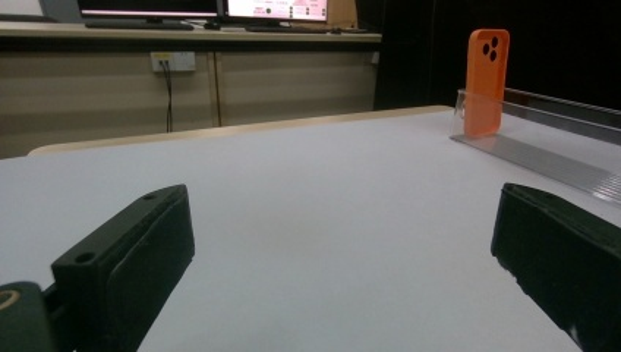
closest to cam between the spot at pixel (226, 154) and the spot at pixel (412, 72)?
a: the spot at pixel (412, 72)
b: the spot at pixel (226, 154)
b
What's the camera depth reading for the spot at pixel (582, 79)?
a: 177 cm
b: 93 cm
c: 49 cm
b
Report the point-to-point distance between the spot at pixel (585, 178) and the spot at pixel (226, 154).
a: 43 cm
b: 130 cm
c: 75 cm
a
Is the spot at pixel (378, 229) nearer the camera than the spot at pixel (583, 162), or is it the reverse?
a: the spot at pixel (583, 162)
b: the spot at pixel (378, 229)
b
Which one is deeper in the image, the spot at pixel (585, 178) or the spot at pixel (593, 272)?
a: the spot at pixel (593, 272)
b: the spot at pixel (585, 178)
b
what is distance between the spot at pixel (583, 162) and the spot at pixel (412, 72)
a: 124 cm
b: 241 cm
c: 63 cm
a
